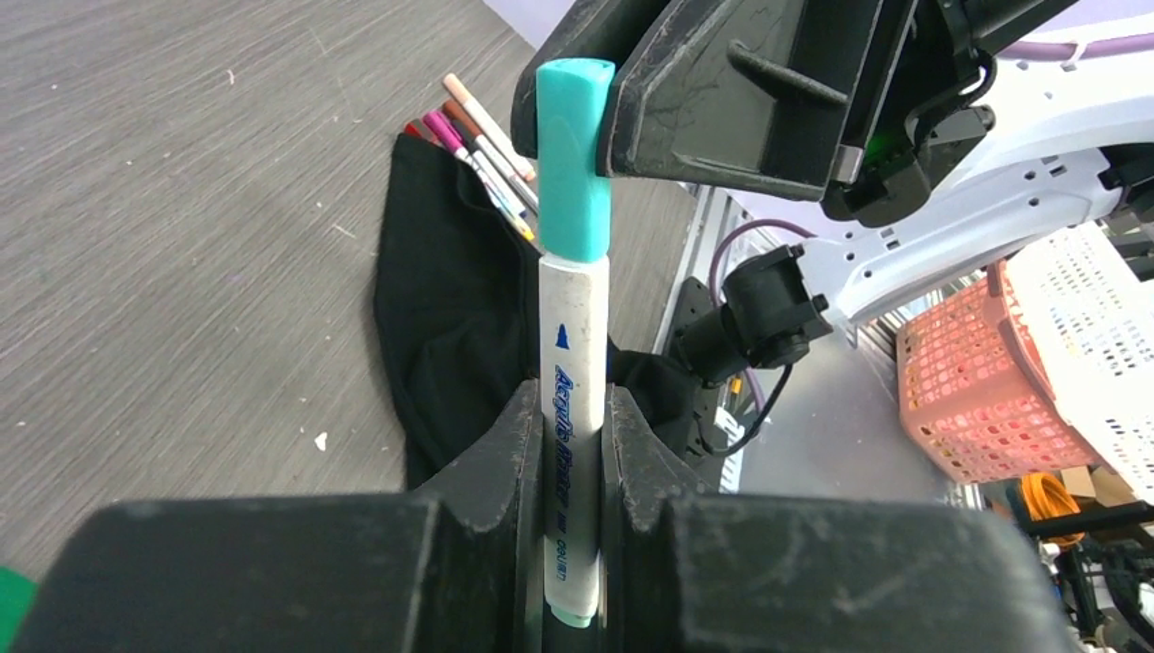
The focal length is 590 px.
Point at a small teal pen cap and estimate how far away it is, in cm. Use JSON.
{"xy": [574, 80], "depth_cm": 8.5}
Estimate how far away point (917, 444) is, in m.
0.782
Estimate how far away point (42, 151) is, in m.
0.319
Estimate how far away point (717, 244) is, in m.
0.716
